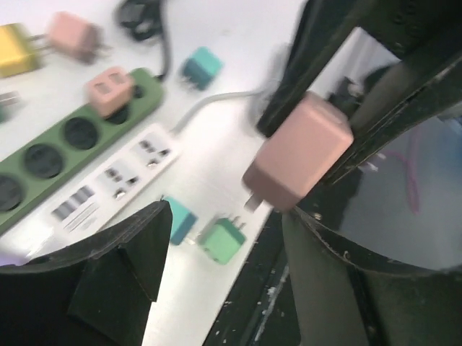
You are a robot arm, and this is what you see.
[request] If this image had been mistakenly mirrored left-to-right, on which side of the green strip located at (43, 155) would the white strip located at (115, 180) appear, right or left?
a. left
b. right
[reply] a. left
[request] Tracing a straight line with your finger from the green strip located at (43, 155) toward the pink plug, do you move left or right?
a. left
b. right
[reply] b. right
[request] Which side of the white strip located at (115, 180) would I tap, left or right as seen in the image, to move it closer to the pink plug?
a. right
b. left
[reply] b. left
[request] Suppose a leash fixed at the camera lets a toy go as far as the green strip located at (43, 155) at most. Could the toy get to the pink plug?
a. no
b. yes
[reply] b. yes
